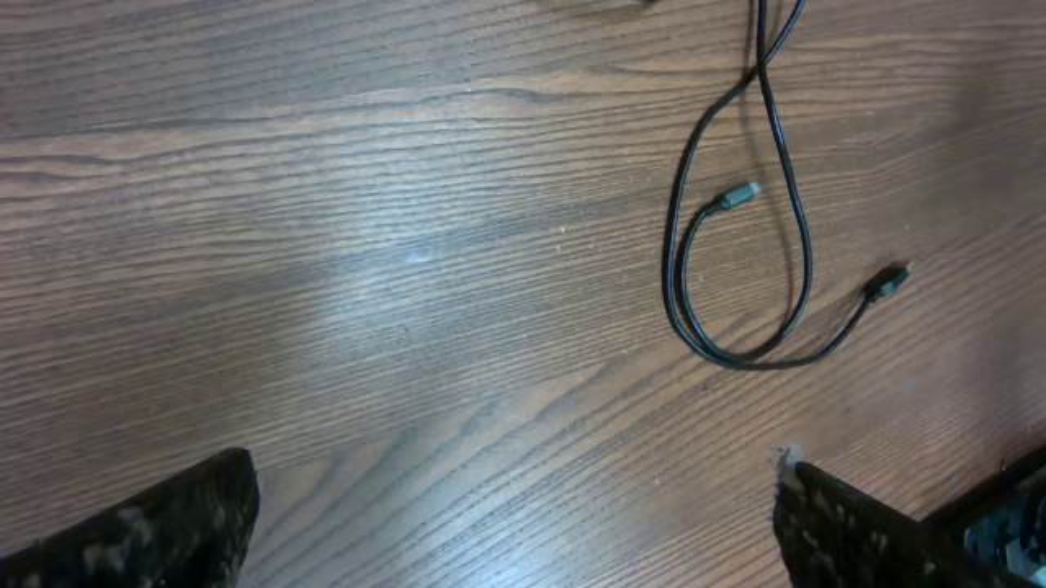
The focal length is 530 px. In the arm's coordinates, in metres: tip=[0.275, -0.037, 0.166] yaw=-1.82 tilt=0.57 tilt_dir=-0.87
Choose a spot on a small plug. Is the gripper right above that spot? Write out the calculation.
Small plug: at (885, 285)
Going straight down, the gripper lands at: (394, 360)
Gap right in the image ≈ 0.341 m
Gap up in the image ≈ 0.044 m
Image right, in the arm's axes = (cos(yaw), sin(yaw)) = (cos(-1.82), sin(-1.82)) = (-0.247, -0.969)
Image up, in the arm's axes = (-sin(yaw), cos(yaw)) = (0.969, -0.247)
Move = gap right · image right + gap up · image up = 0.341 · (-0.247, -0.969) + 0.044 · (0.969, -0.247) = (-0.042, -0.341) m
Target = tip + move = (0.275, -0.037) + (-0.042, -0.341) = (0.233, -0.378) m
Length of the move = √((-0.042)² + (-0.341)²) = 0.344 m
Lined up (within 0.02 m)? 0.344 ≥ 0.02, so no
